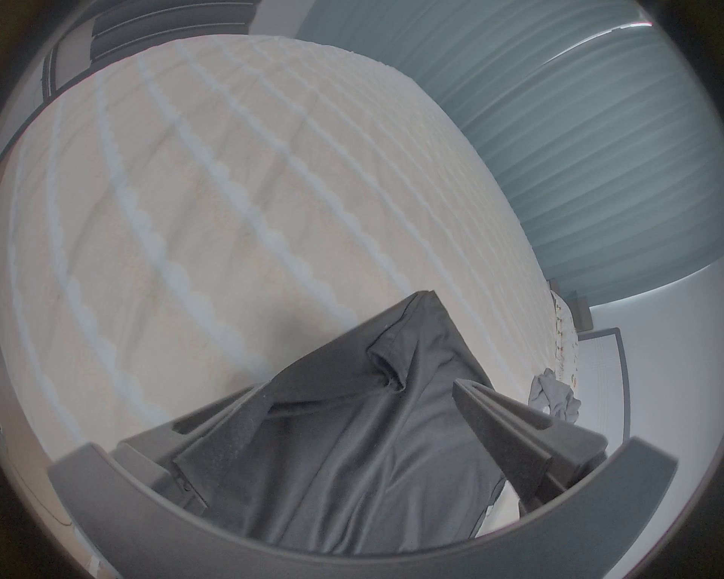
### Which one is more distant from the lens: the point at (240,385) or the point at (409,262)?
the point at (409,262)

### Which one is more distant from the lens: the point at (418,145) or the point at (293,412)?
the point at (418,145)

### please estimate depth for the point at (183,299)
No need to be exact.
roughly 10 cm

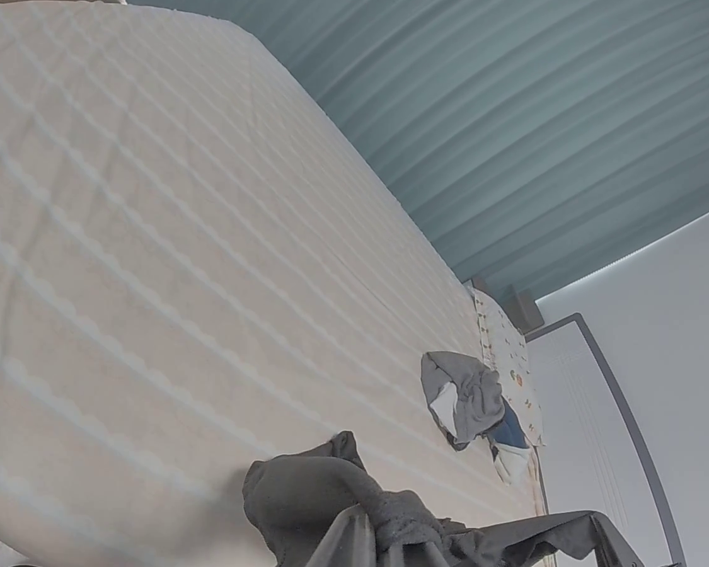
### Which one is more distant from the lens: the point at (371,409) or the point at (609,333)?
the point at (609,333)

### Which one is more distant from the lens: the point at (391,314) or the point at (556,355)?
the point at (556,355)

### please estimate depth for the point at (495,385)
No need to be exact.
roughly 71 cm

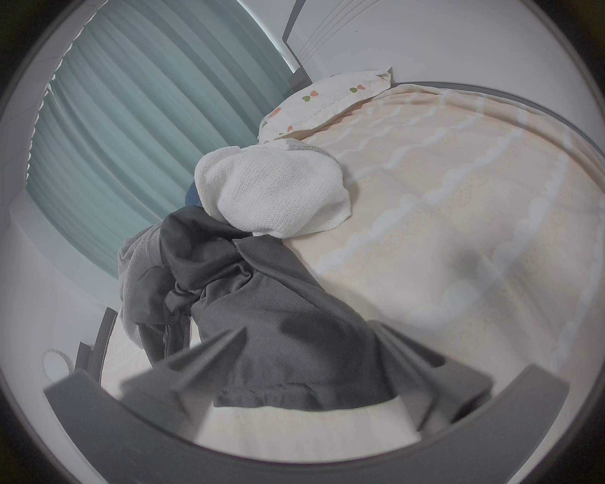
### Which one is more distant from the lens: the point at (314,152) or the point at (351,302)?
the point at (314,152)

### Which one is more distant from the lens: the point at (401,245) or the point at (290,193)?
the point at (290,193)

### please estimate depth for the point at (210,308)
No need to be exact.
roughly 12 cm

